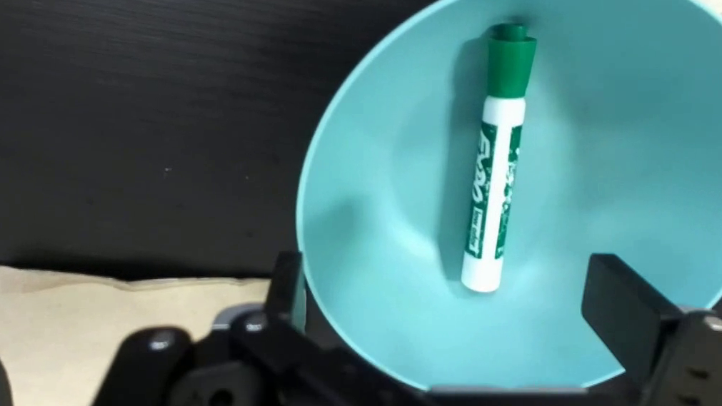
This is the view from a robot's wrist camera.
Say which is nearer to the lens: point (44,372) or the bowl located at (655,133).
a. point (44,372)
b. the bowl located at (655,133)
b
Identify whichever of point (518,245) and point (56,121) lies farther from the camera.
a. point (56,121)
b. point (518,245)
b
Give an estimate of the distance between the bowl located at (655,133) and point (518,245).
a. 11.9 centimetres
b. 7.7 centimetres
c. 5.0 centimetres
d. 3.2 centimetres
b
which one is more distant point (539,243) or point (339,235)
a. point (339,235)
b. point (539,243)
b
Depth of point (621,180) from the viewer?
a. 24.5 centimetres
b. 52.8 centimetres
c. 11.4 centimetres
a
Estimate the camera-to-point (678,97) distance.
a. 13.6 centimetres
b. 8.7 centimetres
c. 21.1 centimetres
c
